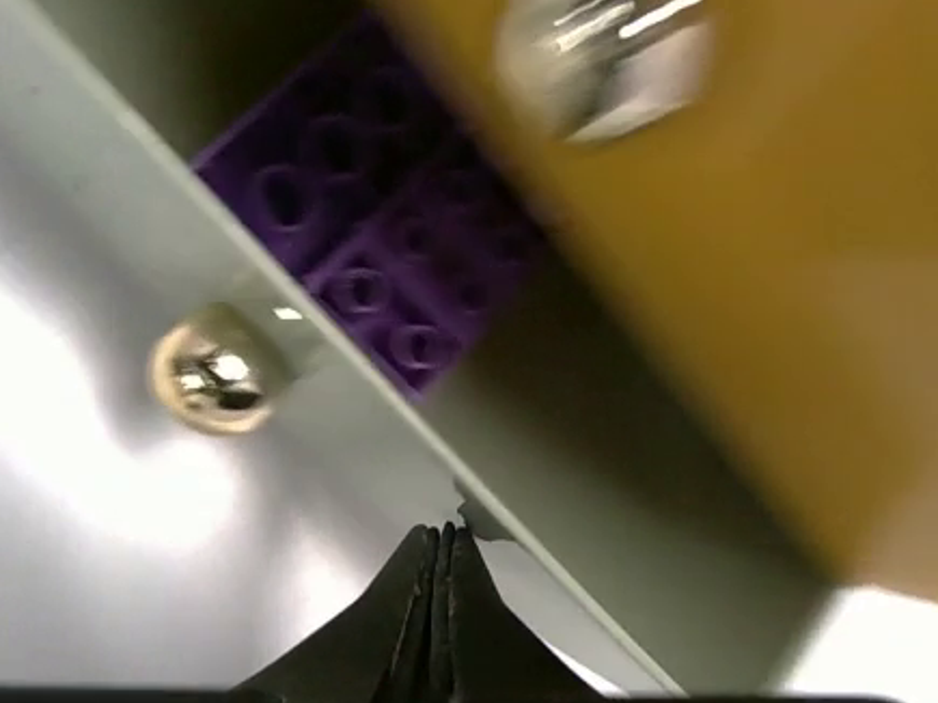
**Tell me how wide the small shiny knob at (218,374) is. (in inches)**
0.8 in

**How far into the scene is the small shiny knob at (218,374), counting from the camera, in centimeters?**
14.1 cm

